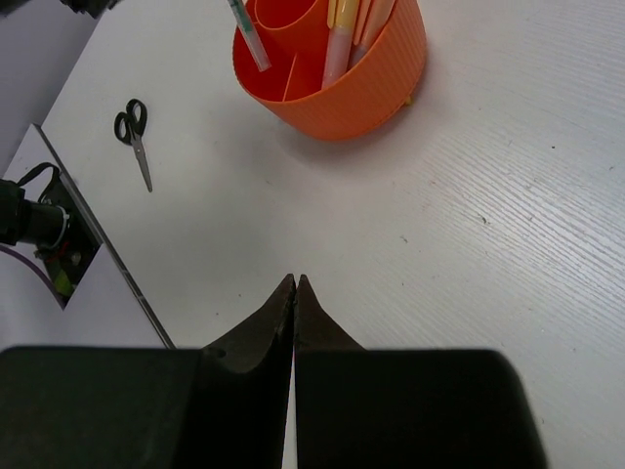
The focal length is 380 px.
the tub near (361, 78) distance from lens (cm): 26.6
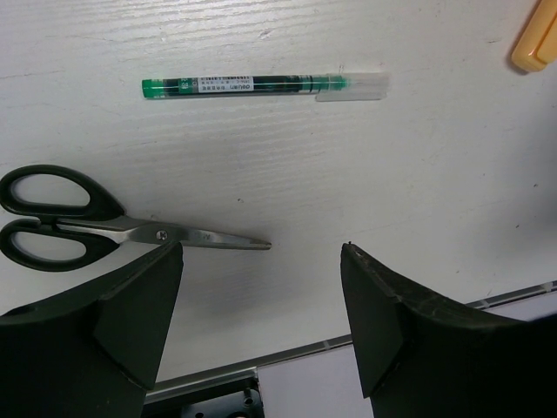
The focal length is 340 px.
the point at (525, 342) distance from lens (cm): 4.3
